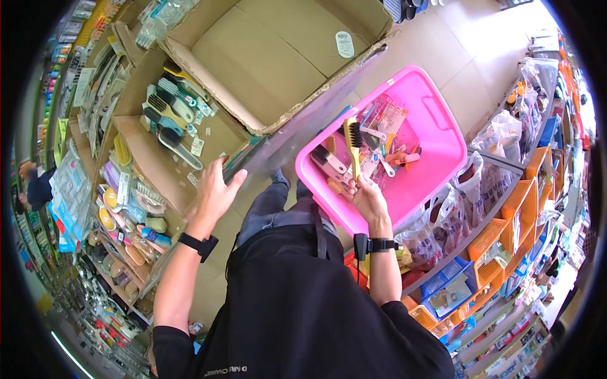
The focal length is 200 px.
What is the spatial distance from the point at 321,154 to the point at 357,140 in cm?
37.5

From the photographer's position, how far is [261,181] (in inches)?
43.98

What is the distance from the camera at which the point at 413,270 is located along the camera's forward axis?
1.17m

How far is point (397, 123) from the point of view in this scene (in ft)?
2.34

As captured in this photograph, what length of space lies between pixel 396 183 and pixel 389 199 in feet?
0.23

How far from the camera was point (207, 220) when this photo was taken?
34.5cm

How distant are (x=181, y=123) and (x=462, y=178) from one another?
147.2 centimetres

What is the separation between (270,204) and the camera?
756mm

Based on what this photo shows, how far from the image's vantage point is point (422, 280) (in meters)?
0.71

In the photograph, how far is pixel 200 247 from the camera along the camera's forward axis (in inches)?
12.69

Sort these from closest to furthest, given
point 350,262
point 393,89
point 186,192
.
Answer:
point 186,192
point 393,89
point 350,262

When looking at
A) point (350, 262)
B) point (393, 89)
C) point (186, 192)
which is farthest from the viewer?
point (350, 262)

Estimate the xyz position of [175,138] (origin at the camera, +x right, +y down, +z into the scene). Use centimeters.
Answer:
(-39.6, -14.8, 47.9)

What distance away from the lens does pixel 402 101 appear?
2.234 feet

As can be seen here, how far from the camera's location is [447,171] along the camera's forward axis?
621mm

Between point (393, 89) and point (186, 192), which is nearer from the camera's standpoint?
point (186, 192)

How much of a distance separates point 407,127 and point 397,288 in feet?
2.24

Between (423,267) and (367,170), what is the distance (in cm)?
99.7

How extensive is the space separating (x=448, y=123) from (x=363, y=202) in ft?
1.40

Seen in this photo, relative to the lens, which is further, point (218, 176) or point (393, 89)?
point (393, 89)

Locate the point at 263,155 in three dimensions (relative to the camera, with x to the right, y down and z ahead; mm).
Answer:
(-122, -90, 536)

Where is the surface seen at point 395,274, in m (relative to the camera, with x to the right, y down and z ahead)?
(0.212, 0.209, 0.394)
